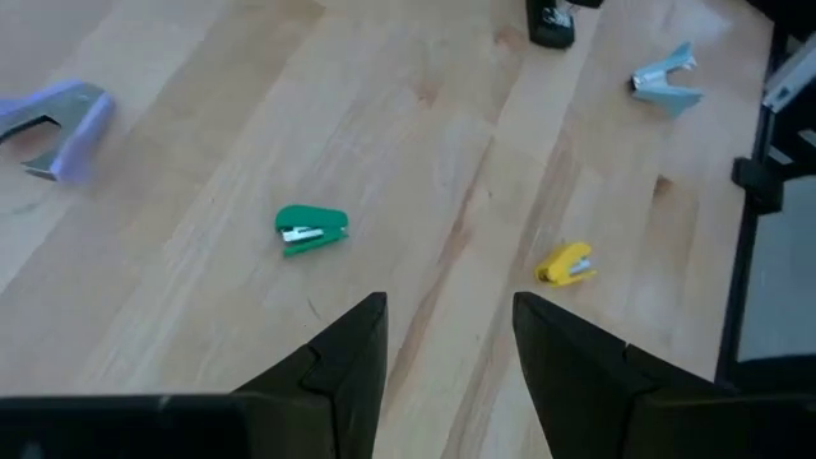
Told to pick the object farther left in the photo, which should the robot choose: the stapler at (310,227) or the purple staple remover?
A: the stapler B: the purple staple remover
B

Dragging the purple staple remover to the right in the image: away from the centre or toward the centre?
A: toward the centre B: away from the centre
A

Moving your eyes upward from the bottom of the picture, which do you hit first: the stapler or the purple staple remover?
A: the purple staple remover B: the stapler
B

